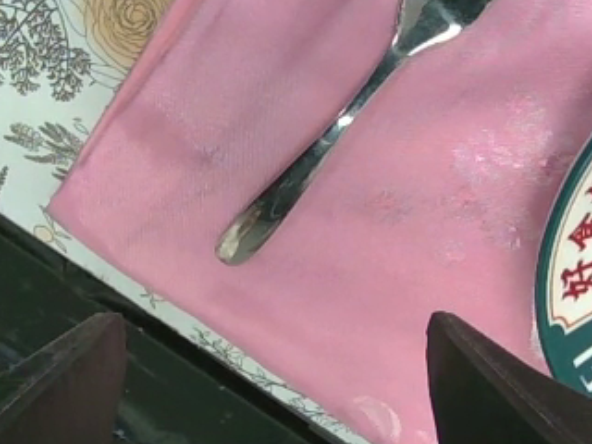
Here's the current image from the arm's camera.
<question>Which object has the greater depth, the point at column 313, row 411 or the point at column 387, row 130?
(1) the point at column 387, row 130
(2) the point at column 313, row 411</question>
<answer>2</answer>
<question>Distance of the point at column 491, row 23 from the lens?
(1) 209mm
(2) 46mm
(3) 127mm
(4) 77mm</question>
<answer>1</answer>
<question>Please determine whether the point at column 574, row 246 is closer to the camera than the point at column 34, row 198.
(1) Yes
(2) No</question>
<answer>1</answer>
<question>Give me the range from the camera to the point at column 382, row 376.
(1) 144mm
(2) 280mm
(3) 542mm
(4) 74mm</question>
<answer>2</answer>
